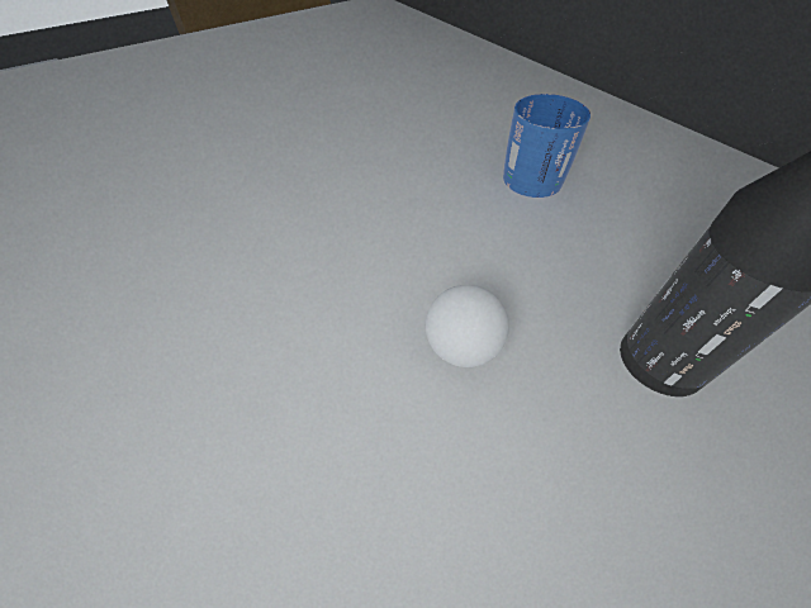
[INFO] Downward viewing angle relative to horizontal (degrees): 52
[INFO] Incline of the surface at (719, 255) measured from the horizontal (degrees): 89
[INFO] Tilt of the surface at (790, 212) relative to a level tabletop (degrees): 64
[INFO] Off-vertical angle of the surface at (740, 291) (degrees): 0
